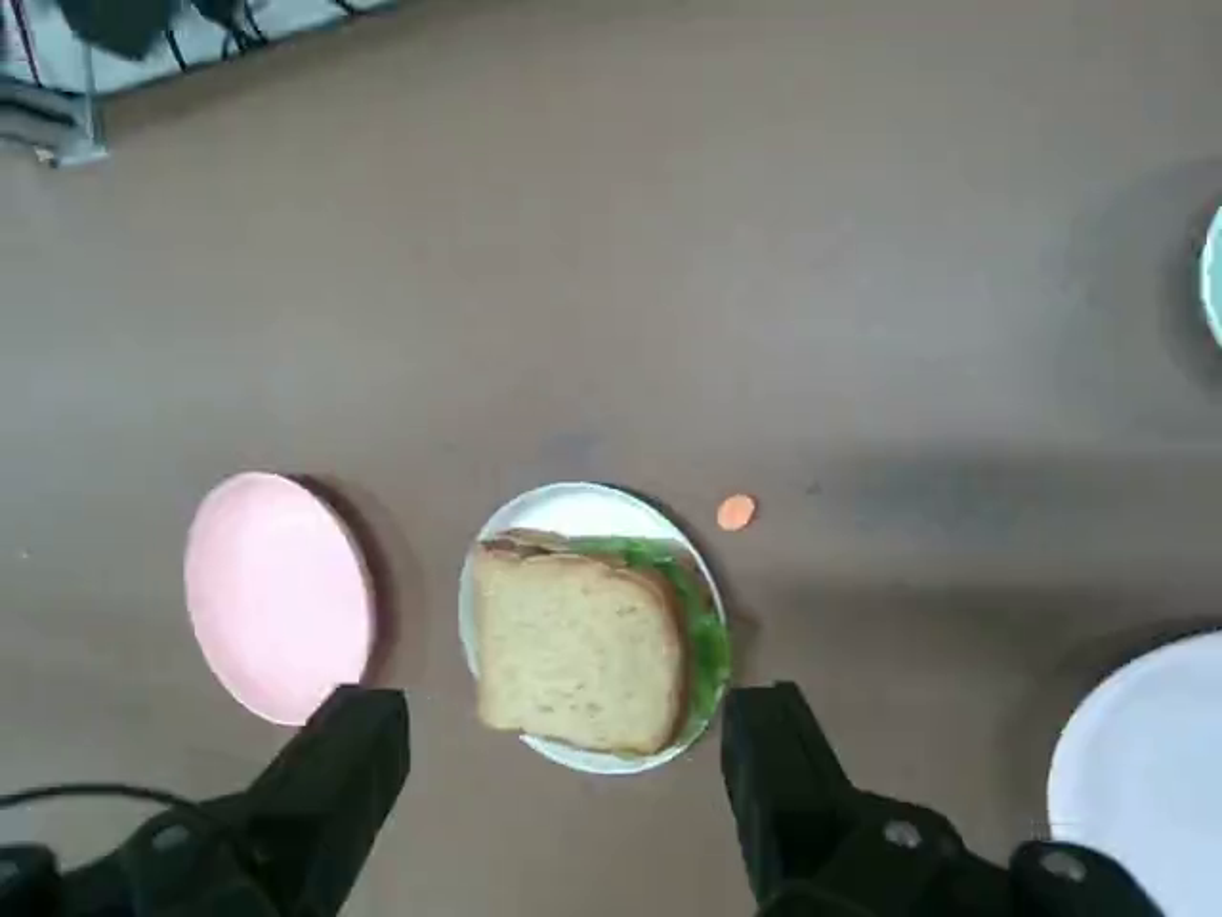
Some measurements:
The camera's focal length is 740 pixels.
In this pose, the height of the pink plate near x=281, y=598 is 24 mm.
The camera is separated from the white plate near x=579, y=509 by 465 mm.
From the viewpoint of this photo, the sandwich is 397 mm away.
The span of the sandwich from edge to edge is 151 mm.
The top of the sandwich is 70 mm above the table.
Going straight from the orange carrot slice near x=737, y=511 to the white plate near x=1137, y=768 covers 228 mm.
